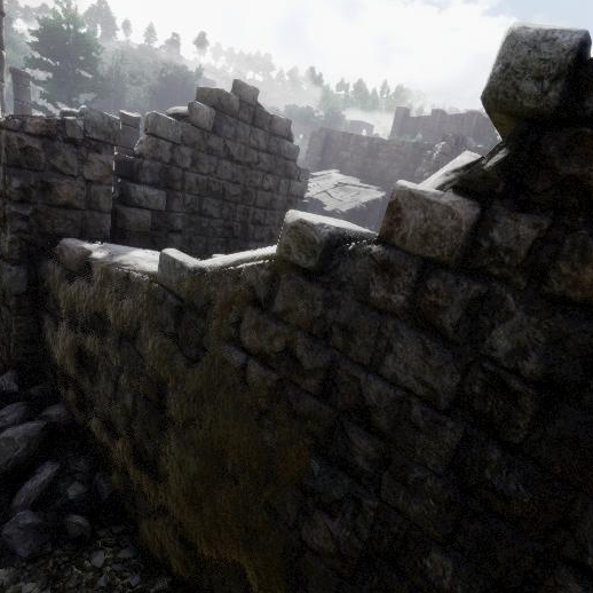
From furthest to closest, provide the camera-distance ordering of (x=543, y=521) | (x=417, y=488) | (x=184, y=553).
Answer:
(x=184, y=553)
(x=417, y=488)
(x=543, y=521)

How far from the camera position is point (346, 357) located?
101 inches

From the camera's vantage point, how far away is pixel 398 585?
7.95ft

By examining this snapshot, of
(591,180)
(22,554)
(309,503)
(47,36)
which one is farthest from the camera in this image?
(47,36)

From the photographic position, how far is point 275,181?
9309 millimetres

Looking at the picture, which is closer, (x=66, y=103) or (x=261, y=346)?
(x=261, y=346)

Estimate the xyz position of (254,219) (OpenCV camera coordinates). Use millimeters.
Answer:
(-1006, -1867, 9201)

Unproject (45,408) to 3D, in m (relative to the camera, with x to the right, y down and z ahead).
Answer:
(-3.77, 1.70, 5.61)

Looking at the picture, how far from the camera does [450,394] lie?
7.01 ft

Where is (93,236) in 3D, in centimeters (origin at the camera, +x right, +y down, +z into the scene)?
(-322, -93, 608)

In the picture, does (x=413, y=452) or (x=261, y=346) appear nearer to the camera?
(x=413, y=452)

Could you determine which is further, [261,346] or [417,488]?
[261,346]

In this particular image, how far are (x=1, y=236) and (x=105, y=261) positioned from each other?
2.07 metres

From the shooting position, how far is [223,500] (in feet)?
11.3

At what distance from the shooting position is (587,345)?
1695 mm

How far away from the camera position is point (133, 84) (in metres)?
51.5

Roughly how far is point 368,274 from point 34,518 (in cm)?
488

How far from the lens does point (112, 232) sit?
6683 millimetres

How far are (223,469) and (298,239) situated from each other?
235 cm

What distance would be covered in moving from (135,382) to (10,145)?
11.3 feet

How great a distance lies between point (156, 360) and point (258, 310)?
1.62m

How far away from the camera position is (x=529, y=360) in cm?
186

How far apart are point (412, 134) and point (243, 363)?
48.2 meters
